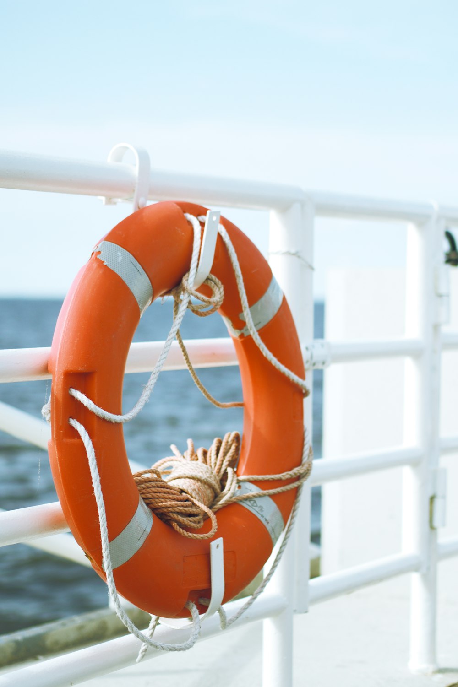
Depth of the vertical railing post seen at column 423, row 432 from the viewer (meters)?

2.856 meters

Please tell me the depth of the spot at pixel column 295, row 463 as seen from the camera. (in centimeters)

227.2 centimeters

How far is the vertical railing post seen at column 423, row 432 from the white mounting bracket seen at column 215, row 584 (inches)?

36.4 inches

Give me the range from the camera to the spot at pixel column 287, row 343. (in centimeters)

225.9 centimeters

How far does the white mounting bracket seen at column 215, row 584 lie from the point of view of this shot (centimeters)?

210.9 centimeters

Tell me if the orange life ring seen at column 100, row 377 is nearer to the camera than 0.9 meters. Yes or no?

no

